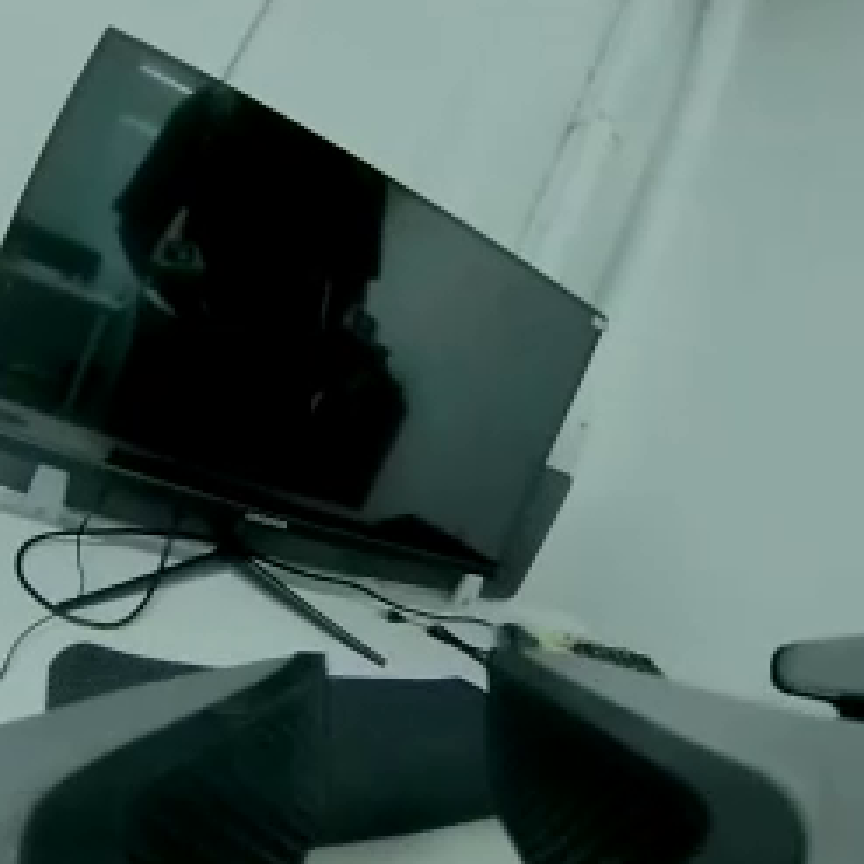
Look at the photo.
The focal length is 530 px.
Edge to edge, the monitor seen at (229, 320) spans 384 mm.
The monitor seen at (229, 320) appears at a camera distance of 456 mm.
